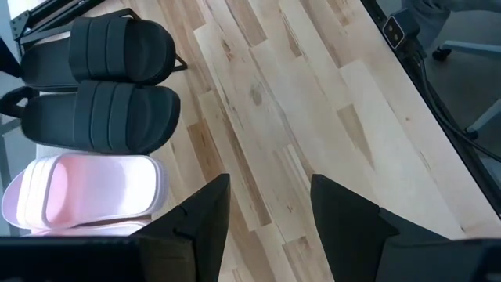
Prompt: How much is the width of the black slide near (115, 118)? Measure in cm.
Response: 9.0

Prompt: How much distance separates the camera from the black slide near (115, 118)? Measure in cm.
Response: 31.6

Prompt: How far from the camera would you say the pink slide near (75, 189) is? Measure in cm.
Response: 33.1

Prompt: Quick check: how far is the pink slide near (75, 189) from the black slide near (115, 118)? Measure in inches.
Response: 4.4

